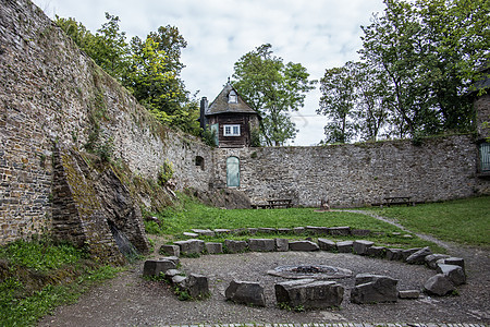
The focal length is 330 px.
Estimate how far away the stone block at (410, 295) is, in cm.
559.0
